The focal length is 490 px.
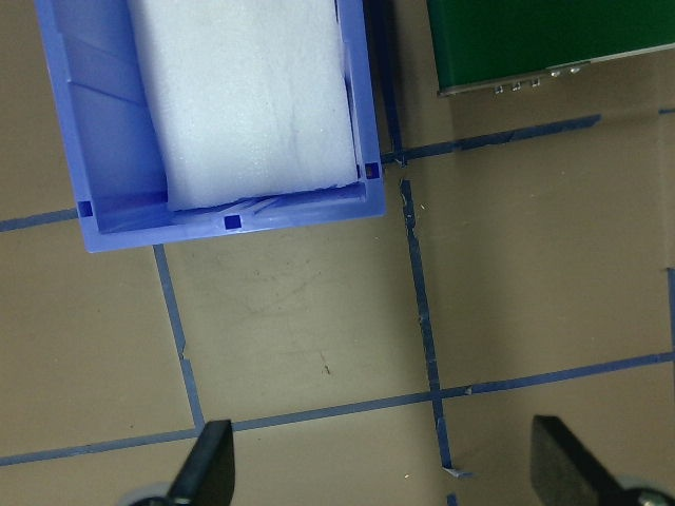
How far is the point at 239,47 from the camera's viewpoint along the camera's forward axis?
40.5cm

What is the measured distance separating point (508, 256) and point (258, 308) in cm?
24.4

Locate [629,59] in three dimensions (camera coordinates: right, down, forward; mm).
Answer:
(256, -174, 432)

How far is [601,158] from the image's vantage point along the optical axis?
1.467ft

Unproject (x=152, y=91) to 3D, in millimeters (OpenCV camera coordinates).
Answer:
(-158, -138, 411)

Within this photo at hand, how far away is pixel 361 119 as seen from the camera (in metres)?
0.312

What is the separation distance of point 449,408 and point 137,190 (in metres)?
0.354

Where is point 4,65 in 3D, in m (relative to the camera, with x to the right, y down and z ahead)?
(-0.304, -0.171, 0.439)

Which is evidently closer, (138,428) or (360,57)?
(360,57)

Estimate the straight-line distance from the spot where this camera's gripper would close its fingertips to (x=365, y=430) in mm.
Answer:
356

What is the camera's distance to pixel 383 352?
0.481 m

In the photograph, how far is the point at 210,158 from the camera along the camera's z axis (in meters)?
0.420

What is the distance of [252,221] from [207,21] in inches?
7.75

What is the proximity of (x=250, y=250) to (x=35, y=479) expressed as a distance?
13.28 inches

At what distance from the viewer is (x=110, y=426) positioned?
0.498m

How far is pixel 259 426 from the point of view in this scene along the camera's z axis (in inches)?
19.53

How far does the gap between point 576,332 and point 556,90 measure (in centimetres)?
22.9

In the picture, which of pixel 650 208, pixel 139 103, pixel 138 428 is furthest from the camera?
pixel 138 428

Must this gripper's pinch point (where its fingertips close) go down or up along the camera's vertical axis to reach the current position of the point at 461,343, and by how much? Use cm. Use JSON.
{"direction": "down", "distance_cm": 2.9}

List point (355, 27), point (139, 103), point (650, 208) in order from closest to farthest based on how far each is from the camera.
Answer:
point (355, 27) < point (139, 103) < point (650, 208)

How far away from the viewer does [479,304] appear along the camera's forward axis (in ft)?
1.547

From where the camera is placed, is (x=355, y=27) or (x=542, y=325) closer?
(x=355, y=27)

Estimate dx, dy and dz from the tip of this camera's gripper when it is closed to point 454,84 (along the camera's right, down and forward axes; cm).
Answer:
(7.4, -18.7, 21.1)

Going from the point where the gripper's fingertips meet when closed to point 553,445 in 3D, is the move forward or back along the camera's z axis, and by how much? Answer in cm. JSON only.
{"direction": "back", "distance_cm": 3.1}

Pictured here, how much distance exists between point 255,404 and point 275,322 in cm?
8.9

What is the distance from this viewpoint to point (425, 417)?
1.614 ft
